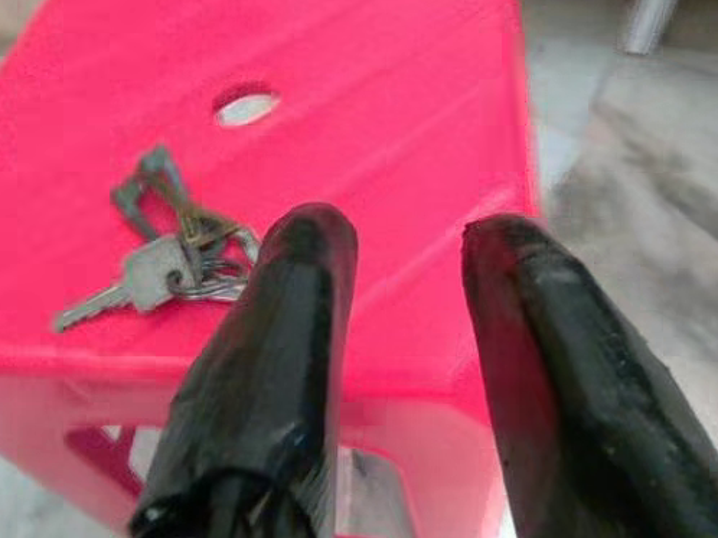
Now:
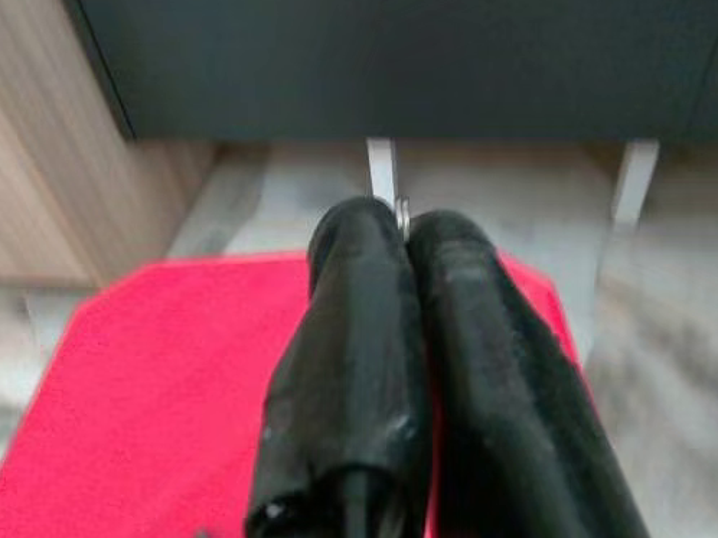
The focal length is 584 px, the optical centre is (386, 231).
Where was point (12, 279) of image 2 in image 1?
[15, 38]
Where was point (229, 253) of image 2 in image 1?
hidden
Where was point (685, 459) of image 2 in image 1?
[639, 265]
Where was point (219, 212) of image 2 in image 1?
out of view
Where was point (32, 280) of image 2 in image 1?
hidden
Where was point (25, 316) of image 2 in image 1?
hidden
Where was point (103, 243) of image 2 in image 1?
hidden
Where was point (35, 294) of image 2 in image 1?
hidden
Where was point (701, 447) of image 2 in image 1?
[656, 257]
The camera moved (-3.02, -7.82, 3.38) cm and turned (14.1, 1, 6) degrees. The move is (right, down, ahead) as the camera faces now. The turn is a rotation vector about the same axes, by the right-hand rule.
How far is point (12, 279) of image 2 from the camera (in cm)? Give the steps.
In image 1: (15, 38)
Lens distortion: small
With the camera's turn undone = (15, 38) rotated by (-14.1, -1, -6) degrees = (6, 225)
Disparity in y = 225 − 279 = -54 px
Pixels from centre = 225 − 231 = -6 px
Depth = (focal length × move down − pixels from centre × move ahead) ÷ disparity = (584 × (-7.82) − (-6) × 3.38) ÷ (-54) = (-4566.88 − (-20.28)) ÷ (-54) = -4546.6 ÷ (-54) = 84.2 cm
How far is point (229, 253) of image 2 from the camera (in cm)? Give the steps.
In image 1: hidden, so can't triangulate
Depth ≈ 96.4 cm
